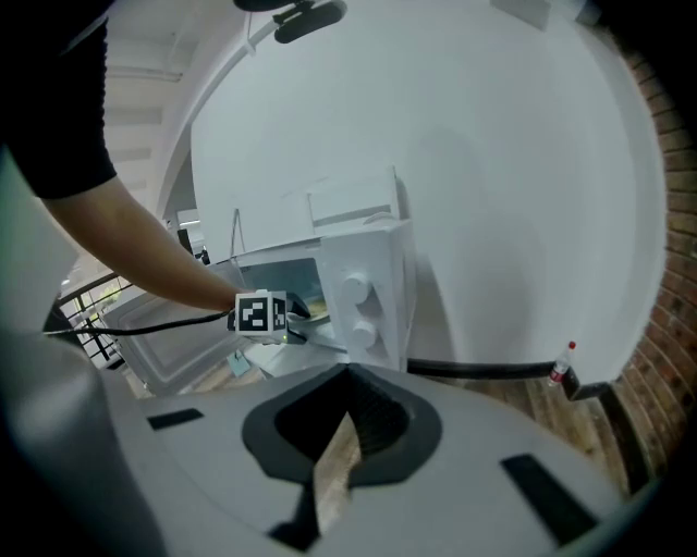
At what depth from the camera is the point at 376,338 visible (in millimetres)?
229

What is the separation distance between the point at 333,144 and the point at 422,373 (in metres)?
0.992

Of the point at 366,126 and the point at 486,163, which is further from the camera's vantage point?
the point at 366,126

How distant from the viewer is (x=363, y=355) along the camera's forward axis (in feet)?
0.888

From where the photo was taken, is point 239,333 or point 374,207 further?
point 374,207

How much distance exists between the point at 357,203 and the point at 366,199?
0.034 meters

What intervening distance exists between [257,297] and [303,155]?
63.4 cm

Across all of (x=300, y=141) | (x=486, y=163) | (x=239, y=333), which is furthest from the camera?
(x=300, y=141)

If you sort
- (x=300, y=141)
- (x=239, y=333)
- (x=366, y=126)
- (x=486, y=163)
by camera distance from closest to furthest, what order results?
1. (x=239, y=333)
2. (x=486, y=163)
3. (x=366, y=126)
4. (x=300, y=141)

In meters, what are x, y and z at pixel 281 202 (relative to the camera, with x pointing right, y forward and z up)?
(-0.314, 0.692, 0.353)

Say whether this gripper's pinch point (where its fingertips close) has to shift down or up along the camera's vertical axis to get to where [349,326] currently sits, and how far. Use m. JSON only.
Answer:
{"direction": "down", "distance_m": 0.024}

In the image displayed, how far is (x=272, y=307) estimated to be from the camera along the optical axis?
235 millimetres

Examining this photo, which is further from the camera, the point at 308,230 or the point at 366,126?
the point at 308,230

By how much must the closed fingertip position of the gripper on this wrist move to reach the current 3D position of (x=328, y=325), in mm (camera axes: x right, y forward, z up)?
(-43, 278, -60)

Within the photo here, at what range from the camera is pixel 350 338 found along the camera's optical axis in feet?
0.877

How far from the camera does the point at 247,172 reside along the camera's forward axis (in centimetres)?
72.3

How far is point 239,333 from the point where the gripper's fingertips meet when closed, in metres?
0.200

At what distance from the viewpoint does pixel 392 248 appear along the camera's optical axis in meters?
0.188

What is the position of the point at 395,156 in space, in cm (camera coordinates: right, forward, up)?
(14.8, 44.4, 39.3)

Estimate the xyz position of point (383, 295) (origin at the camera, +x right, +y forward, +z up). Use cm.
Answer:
(4.4, 20.8, -2.1)

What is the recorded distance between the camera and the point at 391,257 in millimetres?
188

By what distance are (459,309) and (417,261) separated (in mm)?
230

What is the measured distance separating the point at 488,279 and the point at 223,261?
2.601 feet

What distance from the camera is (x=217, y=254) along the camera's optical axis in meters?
1.141

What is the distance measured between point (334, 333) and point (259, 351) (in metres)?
0.253

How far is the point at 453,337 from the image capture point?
552 mm

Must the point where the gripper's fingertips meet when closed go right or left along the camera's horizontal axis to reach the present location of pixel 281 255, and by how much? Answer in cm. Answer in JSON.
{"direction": "left", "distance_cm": 12.6}
